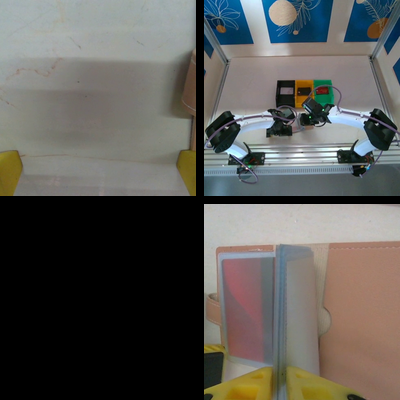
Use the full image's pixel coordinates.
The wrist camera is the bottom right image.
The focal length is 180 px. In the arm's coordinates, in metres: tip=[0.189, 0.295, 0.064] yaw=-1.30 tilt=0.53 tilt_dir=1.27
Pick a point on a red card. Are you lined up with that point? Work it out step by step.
Red card: pixel (244, 312)
Spot straight below the gripper: (280, 375)
Offset right in the picture ≈ -0.050 m
Offset up in the picture ≈ 0.022 m
Picture right, in the arm's axes = (cos(yaw), sin(yaw)) = (cos(-1.30), sin(-1.30)) = (0.267, -0.964)
Picture up, in the arm's axes = (-sin(yaw), cos(yaw)) = (0.964, 0.267)
Move = offset right × picture right + offset up × picture up = -0.050 × (0.267, -0.964) + 0.022 × (0.964, 0.267) = (0.008, 0.054) m
Goal = tip + move = (0.189, 0.295) + (0.008, 0.054) = (0.197, 0.349) m
Distance to move = √(0.008² + 0.054²) = 0.055 m
Lined up (within 0.02 m)? 0.055 ≥ 0.02, so no
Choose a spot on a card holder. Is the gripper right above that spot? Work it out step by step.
Card holder: pixel (364, 321)
Spot straight below the gripper: (280, 375)
Offset right in the picture ≈ 0.038 m
Offset up in the picture ≈ 0.025 m
Picture right, in the arm's axes = (cos(yaw), sin(yaw)) = (cos(-1.30), sin(-1.30)) = (0.267, -0.964)
Picture up, in the arm's axes = (-sin(yaw), cos(yaw)) = (0.964, 0.267)
Move = offset right × picture right + offset up × picture up = 0.038 × (0.267, -0.964) + 0.025 × (0.964, 0.267) = (0.034, -0.030) m
Goal = tip + move = (0.189, 0.295) + (0.034, -0.030) = (0.223, 0.265) m
Distance to move = √(0.034² + (-0.030)²) = 0.045 m
Lined up (within 0.02 m)? 0.045 ≥ 0.02, so no
